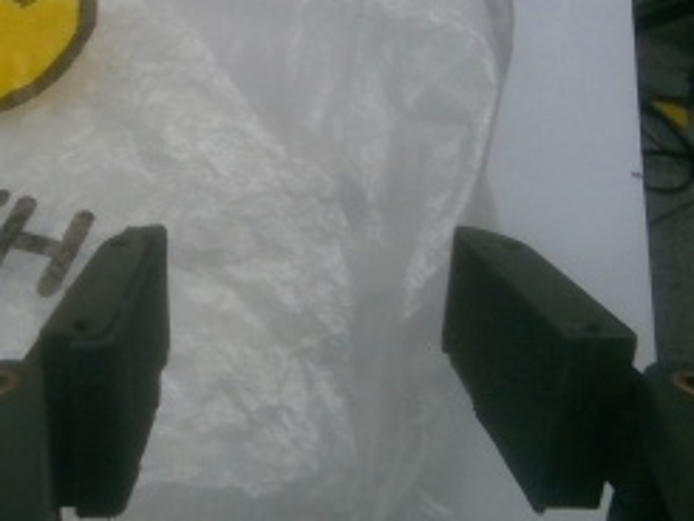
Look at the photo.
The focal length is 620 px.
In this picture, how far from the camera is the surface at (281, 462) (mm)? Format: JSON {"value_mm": 156}
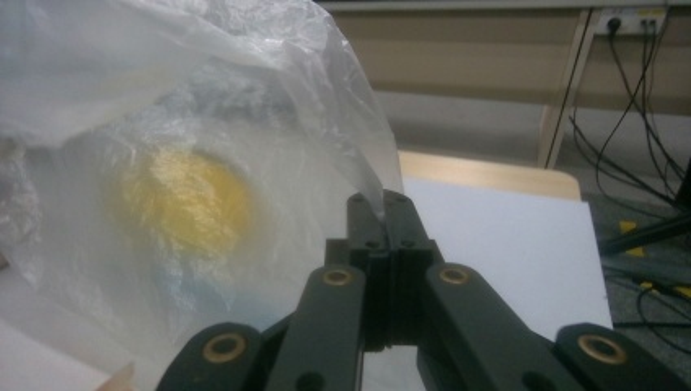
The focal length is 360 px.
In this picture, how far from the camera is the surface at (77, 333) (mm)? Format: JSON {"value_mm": 275}
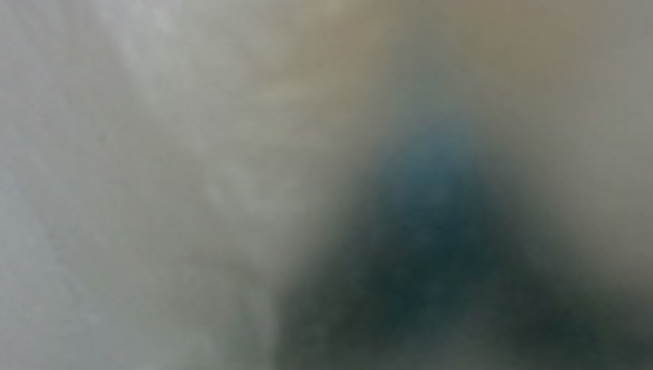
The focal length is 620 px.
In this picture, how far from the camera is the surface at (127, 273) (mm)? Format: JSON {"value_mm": 167}
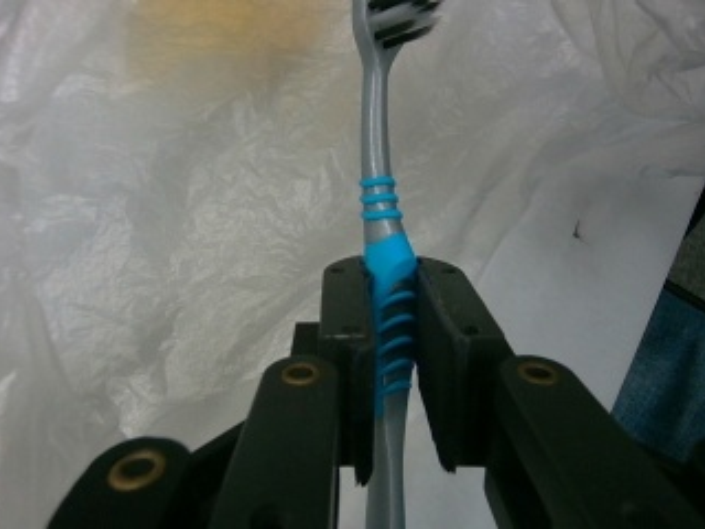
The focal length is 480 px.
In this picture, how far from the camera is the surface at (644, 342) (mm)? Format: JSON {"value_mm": 256}
